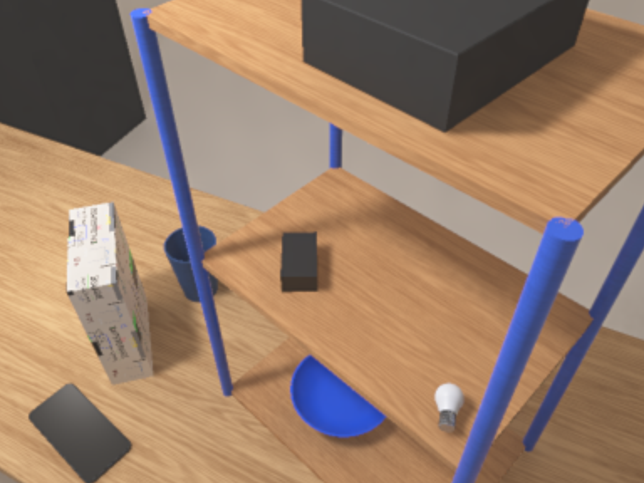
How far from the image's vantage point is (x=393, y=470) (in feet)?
2.498

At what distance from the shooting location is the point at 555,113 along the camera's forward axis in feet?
1.153

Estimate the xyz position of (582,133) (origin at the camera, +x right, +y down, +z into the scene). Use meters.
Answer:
(0.145, -0.060, 0.337)

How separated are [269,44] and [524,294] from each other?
0.791 ft

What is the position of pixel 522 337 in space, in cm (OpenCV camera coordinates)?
(11.1, 5.4, 33.3)

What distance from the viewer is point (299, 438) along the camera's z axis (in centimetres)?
79.2

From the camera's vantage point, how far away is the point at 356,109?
357mm

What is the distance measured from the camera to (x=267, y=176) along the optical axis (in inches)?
87.15

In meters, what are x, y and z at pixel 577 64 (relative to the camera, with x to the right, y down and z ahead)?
(0.165, -0.114, 0.391)

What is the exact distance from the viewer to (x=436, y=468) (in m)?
0.763

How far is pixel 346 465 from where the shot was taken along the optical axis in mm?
766

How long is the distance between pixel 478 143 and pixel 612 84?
0.110 metres

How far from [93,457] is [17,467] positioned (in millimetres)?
103

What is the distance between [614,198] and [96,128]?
191.0cm

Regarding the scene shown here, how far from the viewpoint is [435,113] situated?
0.335m

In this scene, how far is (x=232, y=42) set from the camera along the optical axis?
1.374ft
